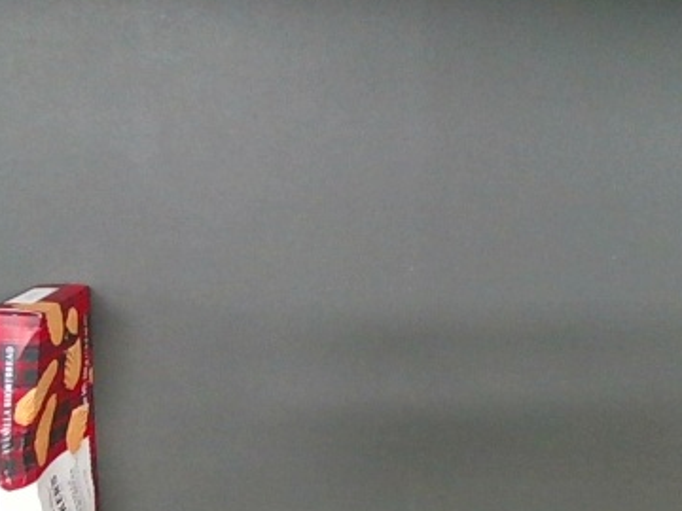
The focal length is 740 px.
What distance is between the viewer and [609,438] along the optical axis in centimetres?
57.4

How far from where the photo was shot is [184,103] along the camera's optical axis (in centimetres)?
52.4

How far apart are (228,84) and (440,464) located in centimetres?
32.7

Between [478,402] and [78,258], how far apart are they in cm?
31.9

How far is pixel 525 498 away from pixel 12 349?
0.397 metres

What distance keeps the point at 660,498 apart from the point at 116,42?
0.537 metres

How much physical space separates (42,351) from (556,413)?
14.87 inches

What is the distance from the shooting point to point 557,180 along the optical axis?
549 millimetres

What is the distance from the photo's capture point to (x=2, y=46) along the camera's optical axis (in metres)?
0.511

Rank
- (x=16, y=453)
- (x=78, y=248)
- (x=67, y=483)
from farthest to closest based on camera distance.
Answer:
(x=78, y=248), (x=67, y=483), (x=16, y=453)

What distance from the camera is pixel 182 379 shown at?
54.6 cm

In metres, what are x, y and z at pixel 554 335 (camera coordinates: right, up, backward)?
(0.160, -0.061, -0.562)

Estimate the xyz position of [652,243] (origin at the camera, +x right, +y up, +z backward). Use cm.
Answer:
(23.1, 0.8, -56.0)

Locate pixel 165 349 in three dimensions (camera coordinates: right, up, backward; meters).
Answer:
(-0.132, -0.071, -0.542)

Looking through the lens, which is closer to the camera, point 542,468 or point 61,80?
point 61,80

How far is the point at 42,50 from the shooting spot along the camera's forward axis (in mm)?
513

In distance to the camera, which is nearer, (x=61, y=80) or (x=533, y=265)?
(x=61, y=80)

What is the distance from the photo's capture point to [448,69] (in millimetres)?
535

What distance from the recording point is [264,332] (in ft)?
1.794

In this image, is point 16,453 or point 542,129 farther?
point 542,129

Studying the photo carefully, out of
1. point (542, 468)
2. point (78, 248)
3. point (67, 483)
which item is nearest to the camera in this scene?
point (67, 483)

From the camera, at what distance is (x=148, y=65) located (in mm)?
520
